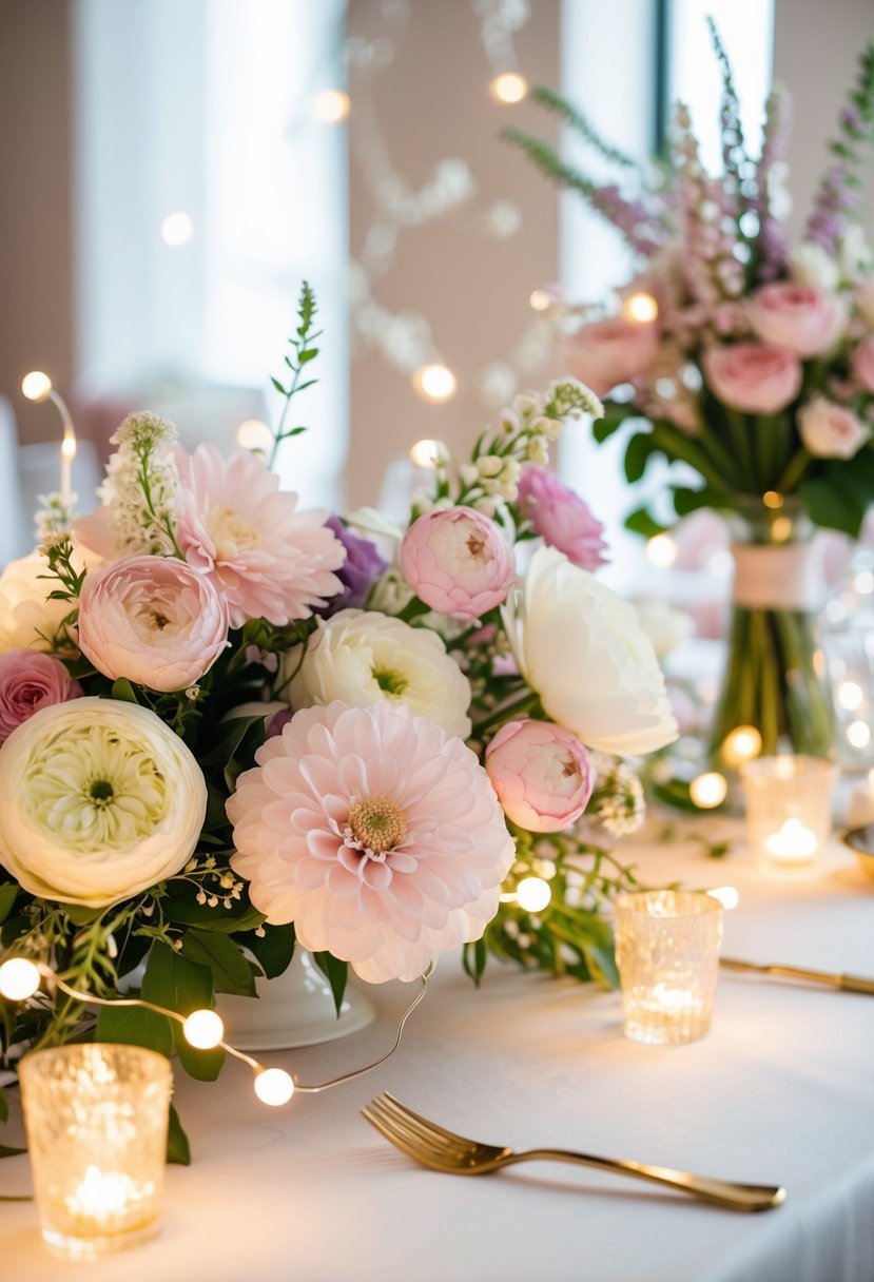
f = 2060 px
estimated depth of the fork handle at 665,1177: 31.9 inches
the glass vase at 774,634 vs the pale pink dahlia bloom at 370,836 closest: the pale pink dahlia bloom
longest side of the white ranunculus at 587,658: 4.1 inches
